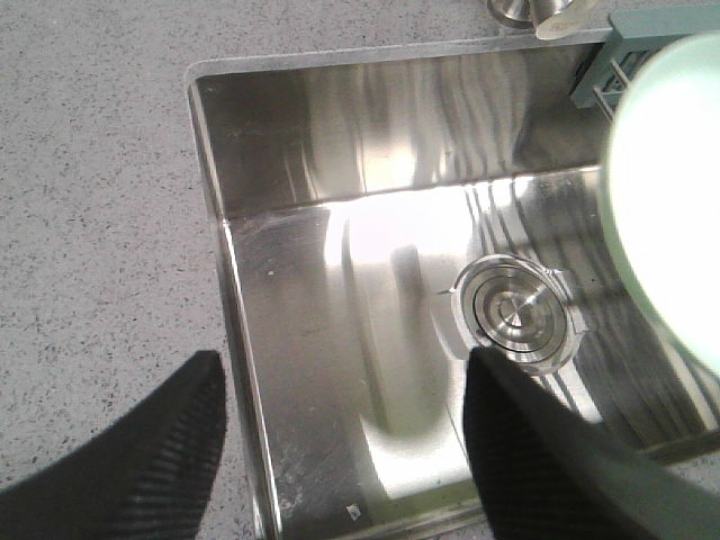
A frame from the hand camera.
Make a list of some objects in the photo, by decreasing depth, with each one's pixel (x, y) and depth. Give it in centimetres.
1. stainless steel sink: [381, 217], 61.7 cm
2. white plate: [660, 196], 29.9 cm

